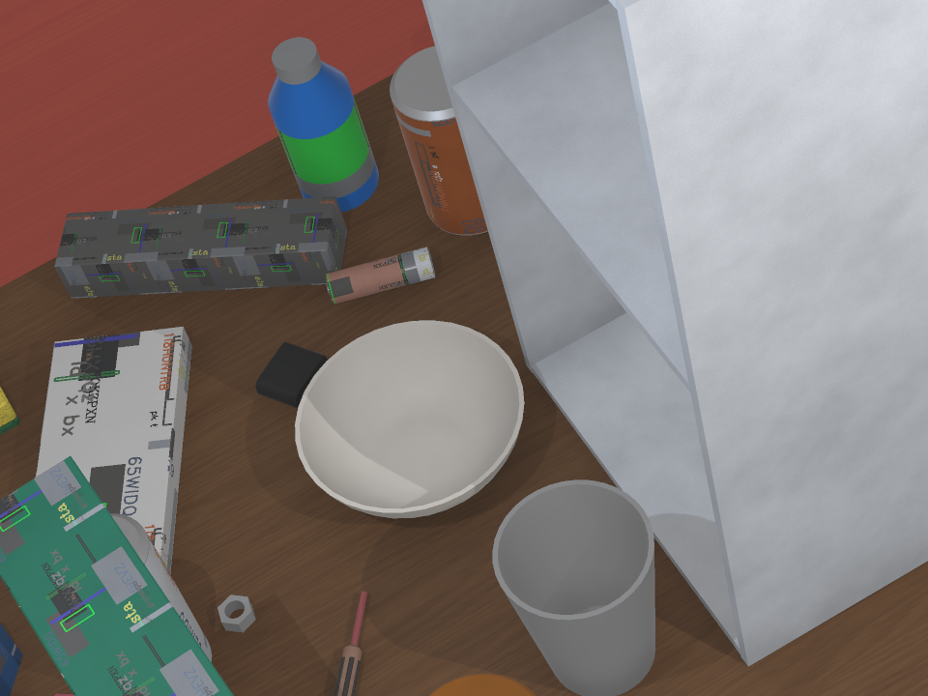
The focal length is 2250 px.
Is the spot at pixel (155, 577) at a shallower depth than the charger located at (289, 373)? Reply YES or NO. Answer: YES
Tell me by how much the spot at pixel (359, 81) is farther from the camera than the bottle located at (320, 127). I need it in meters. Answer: 0.41 m
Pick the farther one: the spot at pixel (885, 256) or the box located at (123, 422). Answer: The box located at (123, 422)
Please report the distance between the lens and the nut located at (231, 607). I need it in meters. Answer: 1.36 m
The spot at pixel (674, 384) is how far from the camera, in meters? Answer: 1.39 m
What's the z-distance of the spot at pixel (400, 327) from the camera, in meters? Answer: 1.41 m
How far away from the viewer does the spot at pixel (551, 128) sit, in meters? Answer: 1.19 m
